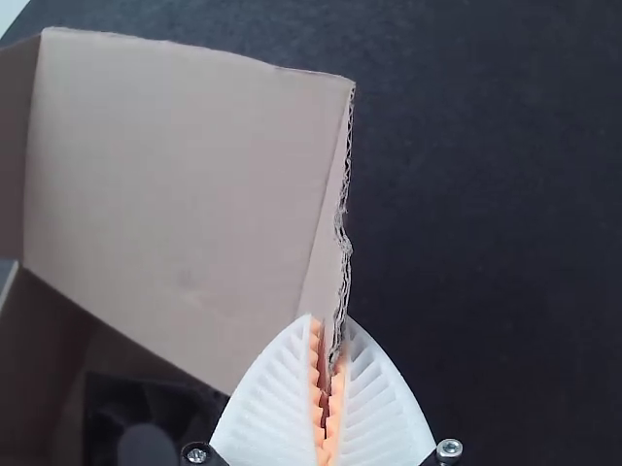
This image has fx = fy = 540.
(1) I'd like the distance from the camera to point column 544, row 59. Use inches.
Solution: 13.1
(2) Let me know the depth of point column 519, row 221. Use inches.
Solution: 11.7
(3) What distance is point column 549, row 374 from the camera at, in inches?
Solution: 10.4
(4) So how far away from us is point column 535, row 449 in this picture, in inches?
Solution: 9.9
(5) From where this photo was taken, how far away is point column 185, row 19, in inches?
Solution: 16.7
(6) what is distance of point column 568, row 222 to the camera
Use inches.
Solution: 11.4
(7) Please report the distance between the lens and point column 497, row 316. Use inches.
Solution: 11.1
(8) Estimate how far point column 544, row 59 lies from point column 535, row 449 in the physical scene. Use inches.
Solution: 10.4
